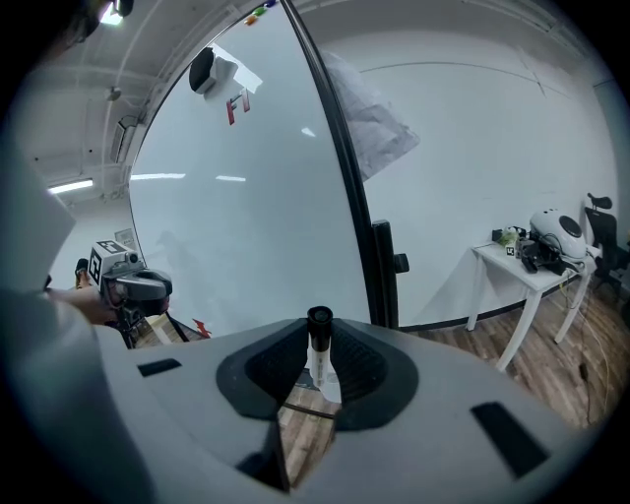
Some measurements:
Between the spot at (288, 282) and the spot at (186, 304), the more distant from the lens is the spot at (186, 304).
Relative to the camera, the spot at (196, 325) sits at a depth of 0.484 m.
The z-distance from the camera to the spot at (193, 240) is 0.306 m.
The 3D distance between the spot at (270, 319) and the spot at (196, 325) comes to 0.486 m.
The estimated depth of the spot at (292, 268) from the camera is 0.233 m.
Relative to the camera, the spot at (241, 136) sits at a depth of 0.192 m.
